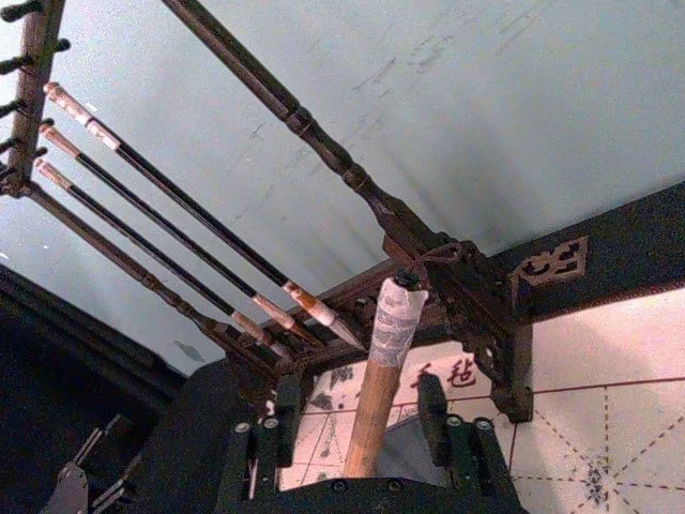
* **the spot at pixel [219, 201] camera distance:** 18.3in
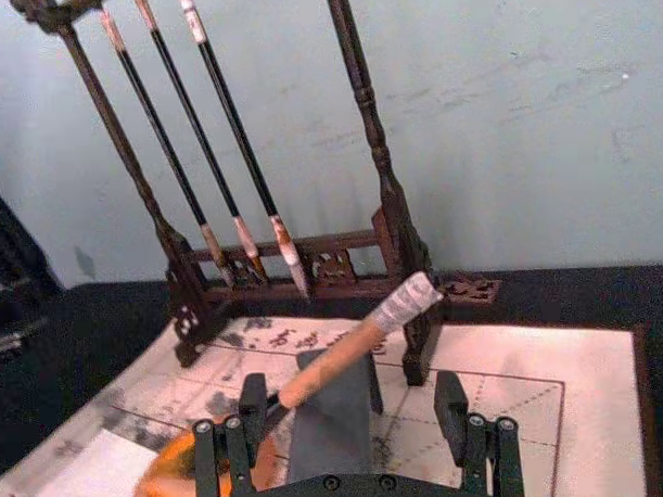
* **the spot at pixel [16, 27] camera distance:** 22.7in
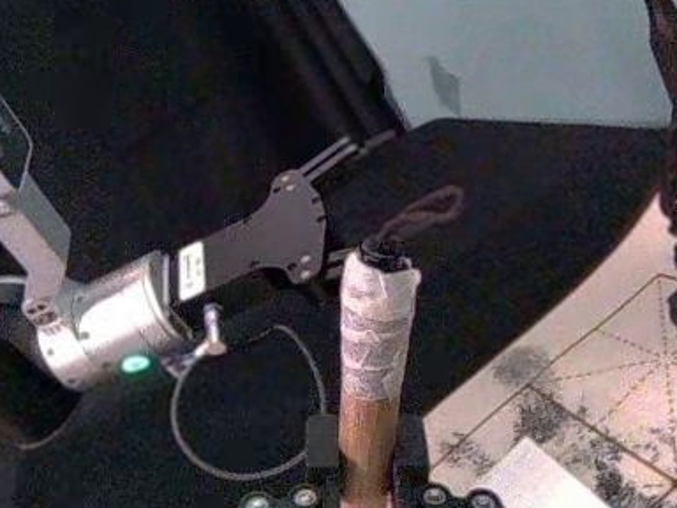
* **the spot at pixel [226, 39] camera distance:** 34.7in
